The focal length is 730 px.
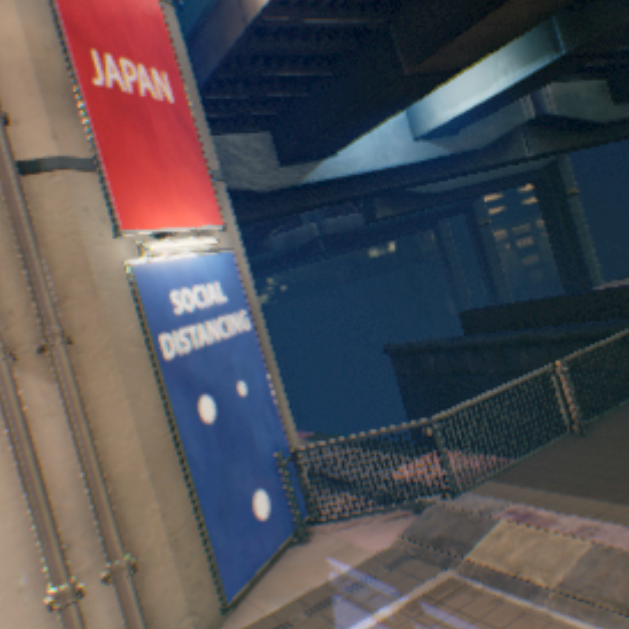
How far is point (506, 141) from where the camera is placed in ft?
99.9

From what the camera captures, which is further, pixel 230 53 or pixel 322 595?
pixel 230 53

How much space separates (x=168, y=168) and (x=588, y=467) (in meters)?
7.16

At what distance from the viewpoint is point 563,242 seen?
50477mm

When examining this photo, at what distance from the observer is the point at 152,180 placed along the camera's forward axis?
1040cm

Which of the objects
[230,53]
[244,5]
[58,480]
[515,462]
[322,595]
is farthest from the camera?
[230,53]

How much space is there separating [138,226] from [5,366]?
95.6 inches

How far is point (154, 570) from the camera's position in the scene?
9058 mm

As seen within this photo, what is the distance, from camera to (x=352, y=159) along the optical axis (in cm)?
2602

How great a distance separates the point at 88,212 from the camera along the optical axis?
9.17 m

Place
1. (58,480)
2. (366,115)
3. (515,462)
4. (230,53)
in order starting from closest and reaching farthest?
(58,480) → (515,462) → (230,53) → (366,115)

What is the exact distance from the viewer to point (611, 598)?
6.62 metres

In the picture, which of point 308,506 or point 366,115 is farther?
point 366,115

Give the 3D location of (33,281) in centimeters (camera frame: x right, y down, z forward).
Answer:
(-284, -42, 846)

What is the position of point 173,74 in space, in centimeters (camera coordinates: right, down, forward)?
(-207, -374, 1158)

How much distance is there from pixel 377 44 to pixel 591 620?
14654 millimetres

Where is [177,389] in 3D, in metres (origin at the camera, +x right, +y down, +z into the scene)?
(-1.58, 0.85, 9.81)

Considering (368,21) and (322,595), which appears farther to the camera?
(368,21)

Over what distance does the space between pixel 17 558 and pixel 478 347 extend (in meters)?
19.8

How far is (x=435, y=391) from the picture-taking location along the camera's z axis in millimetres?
29977

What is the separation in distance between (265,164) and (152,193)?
48.9 feet

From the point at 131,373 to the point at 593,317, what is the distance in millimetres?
15396

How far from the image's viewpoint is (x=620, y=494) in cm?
846
